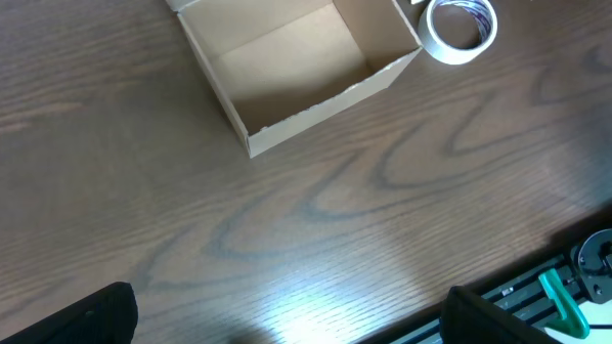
Operator: Distance from the jaw tips to the whitish tape roll seen at x=451, y=55 along the approach axis in mm?
Robot: The approach-axis offset between the TCP and the whitish tape roll seen at x=451, y=55 is 361 millimetres.
Operator: How big is the sideways gap from the hand to the box seen at x=297, y=56, and which way in mm?
Robot: The left/right gap between the gripper fingers and the box seen at x=297, y=56 measures 12 millimetres to the right.
Operator: find the forward offset of the box seen at x=297, y=56 from the fingertips along the gripper's pointing direction
In mm, please.
Robot: In the pointing direction, the distance still to close between the jaws and the box seen at x=297, y=56 is 366 millimetres.
Operator: The box seen at x=297, y=56 relative to the end effector axis, up/down, as seen from the wrist camera in mm?
Robot: Seen from the wrist camera, the box seen at x=297, y=56 sits off the gripper axis vertically, at 34 millimetres up.
